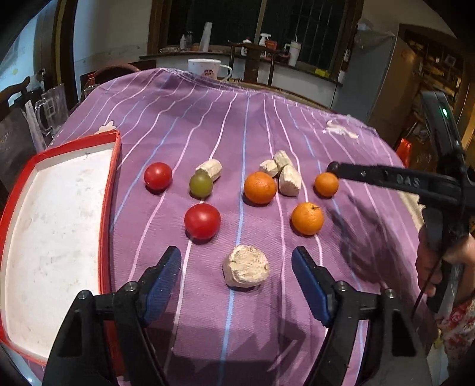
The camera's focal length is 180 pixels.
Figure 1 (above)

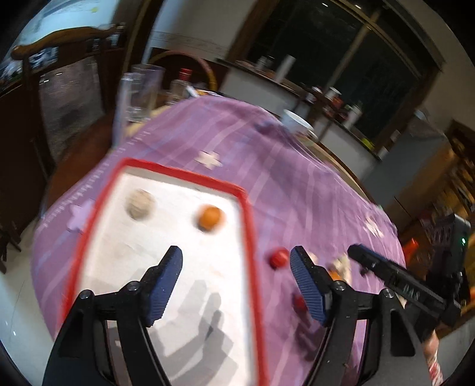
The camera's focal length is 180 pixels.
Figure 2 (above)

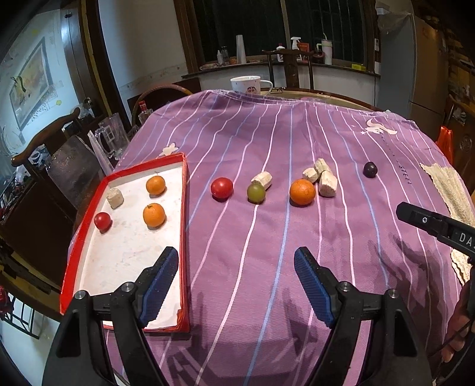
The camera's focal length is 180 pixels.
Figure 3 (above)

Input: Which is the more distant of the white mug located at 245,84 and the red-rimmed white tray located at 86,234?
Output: The white mug
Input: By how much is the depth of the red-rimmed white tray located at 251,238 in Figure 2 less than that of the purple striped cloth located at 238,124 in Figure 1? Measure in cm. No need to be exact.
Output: 9 cm
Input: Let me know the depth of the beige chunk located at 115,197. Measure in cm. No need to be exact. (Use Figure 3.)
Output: Approx. 28 cm
